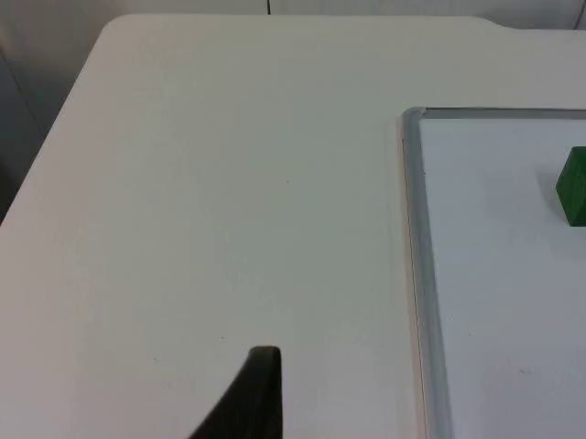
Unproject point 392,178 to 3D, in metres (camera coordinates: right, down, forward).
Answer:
(0.090, -0.048, 0.530)

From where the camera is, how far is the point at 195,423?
14.85 inches

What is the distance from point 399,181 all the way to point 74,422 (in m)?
0.34

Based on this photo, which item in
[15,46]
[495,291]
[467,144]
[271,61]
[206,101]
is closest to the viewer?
[495,291]

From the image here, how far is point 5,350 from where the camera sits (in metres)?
0.42

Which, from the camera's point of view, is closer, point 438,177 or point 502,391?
point 502,391

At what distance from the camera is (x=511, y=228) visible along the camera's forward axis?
485 millimetres

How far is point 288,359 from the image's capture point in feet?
1.34

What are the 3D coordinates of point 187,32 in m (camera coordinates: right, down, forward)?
(-0.138, -0.249, 0.712)

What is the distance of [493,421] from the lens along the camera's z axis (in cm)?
37.5

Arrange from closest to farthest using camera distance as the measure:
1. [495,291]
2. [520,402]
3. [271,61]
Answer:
[520,402]
[495,291]
[271,61]

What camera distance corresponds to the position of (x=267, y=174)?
1.766 ft

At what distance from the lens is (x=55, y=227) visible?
49.7cm

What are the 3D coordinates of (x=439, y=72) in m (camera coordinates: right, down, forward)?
(0.163, -0.179, 0.642)

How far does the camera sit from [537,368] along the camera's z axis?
0.40 metres

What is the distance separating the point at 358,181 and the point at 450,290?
140mm

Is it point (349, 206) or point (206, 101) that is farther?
point (206, 101)

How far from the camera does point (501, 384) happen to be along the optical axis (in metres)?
0.39

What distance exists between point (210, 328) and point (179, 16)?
48.2 centimetres

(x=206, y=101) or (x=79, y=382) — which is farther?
(x=206, y=101)

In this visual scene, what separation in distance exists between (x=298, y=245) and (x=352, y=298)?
69mm

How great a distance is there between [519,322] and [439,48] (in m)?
0.38

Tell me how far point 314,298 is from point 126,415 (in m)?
0.16
